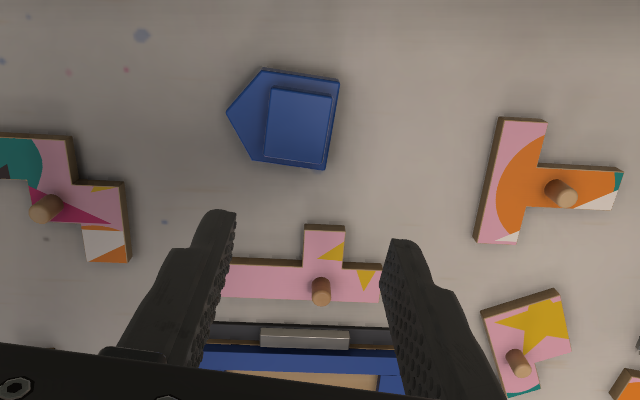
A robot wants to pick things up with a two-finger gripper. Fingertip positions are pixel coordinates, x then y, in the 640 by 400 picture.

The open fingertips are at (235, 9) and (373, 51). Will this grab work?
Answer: No

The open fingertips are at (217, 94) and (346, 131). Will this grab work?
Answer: Yes

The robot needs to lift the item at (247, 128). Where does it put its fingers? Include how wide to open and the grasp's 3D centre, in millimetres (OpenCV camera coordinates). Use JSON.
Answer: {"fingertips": [[208, 106], [352, 128]], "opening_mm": 80, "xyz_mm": [-21, -45, 252]}

